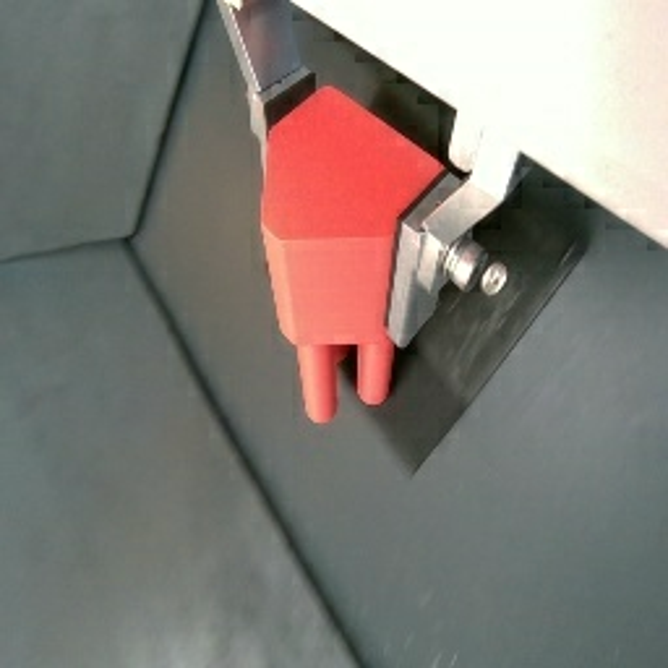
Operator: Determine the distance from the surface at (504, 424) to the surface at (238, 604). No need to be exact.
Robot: 20 centimeters
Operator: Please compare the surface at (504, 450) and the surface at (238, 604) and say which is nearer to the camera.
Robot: the surface at (504, 450)
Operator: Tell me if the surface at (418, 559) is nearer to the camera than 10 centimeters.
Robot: nope
